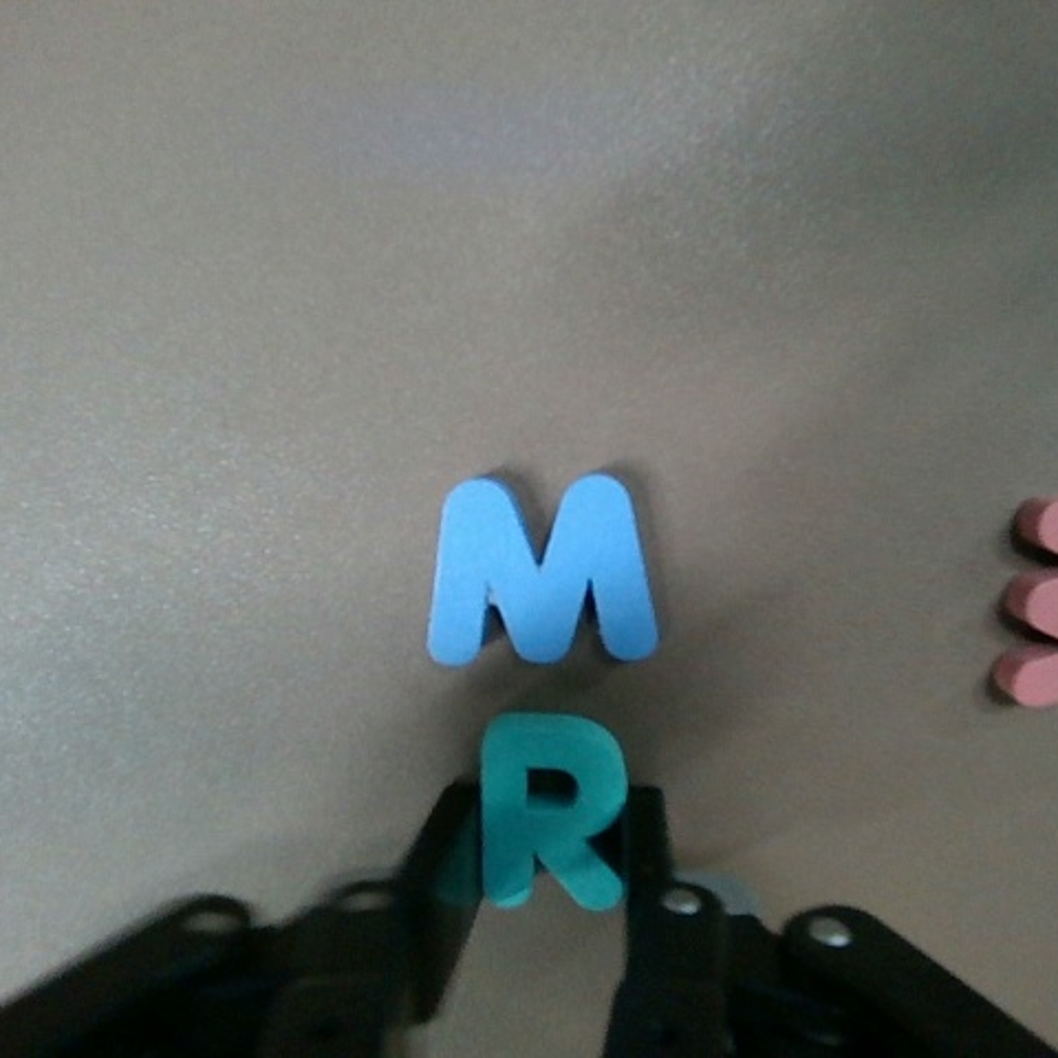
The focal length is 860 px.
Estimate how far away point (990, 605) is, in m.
0.15
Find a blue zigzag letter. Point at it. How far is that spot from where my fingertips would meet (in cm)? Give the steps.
Where the fingertips would meet: at (548, 861), depth: about 16.4 cm
Blue zigzag letter: at (486, 567), depth: about 14.0 cm
Ahead = object depth - fingertip depth = 14.0 - 16.4 = -2.4 cm
Right of the fingertips: about -0.9 cm
Down from the fingertips: about -5.7 cm
Total distance = sqrt(ahead^2 + right^2 + down^2) = sqrt((-2.4)^2 + (-0.9)^2 + (-5.7)^2) = 6.2 cm
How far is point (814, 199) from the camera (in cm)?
13.8
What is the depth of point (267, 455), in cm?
14.3
